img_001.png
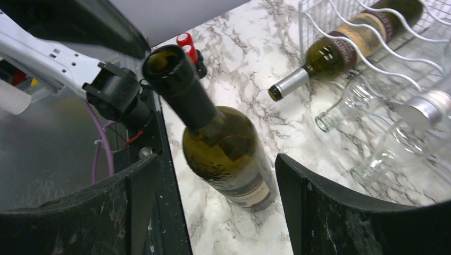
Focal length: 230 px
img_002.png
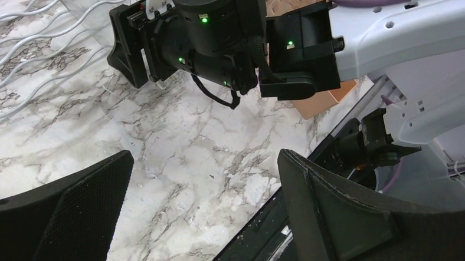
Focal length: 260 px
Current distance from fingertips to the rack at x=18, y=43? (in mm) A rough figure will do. 387
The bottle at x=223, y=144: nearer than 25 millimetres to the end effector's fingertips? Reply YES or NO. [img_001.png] NO
